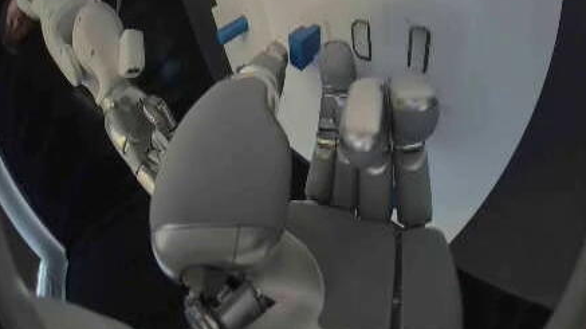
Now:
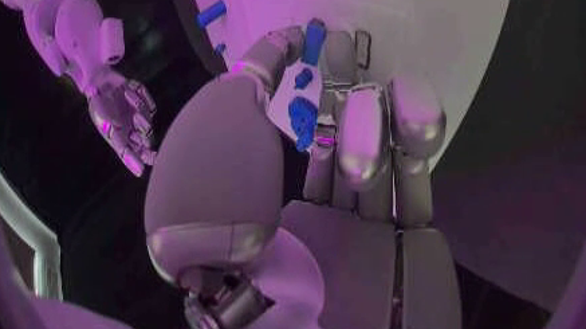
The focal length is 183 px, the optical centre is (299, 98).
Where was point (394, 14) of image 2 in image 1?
[453, 1]
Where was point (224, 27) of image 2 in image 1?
[245, 44]
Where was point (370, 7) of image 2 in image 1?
out of view
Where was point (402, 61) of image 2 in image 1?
[464, 58]
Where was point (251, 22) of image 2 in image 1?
[278, 36]
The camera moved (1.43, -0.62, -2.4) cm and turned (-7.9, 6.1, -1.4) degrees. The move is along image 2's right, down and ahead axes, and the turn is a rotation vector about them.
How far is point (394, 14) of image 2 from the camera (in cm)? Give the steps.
Match in image 1: (453, 1)
Lens distortion: too large to triangulate
Depth ~ 8.9 cm
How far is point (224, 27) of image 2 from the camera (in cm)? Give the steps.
Match in image 1: (245, 44)
Lens distortion: too large to triangulate
Depth ~ 23.4 cm
